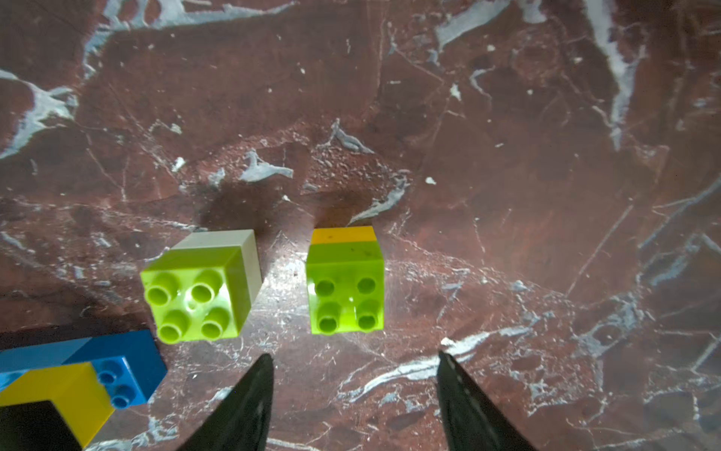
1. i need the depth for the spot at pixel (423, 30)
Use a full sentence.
From the viewpoint of this photo, the spot at pixel (423, 30) is 4.4 in away.
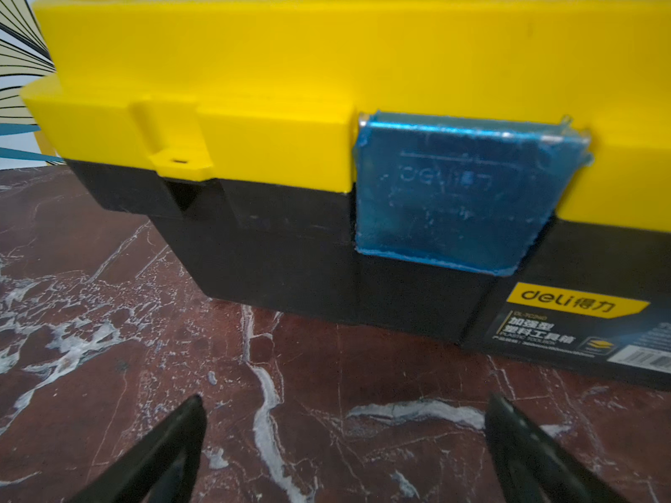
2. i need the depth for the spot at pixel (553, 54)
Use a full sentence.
From the viewpoint of this photo, the spot at pixel (553, 54) is 2.8 in away.
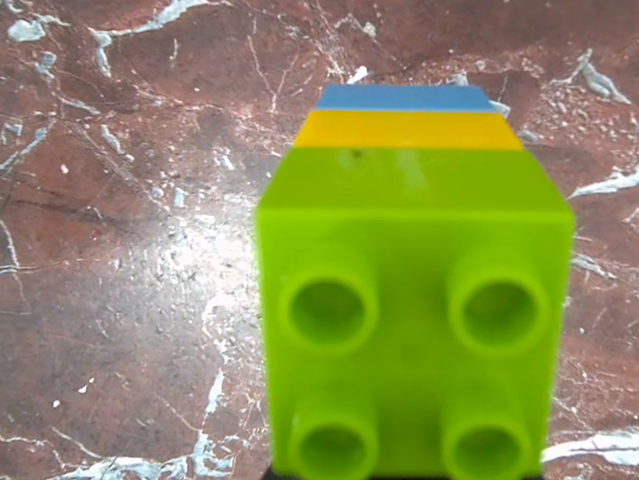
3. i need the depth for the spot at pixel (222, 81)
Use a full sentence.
From the viewpoint of this photo, the spot at pixel (222, 81) is 7.3 in away.
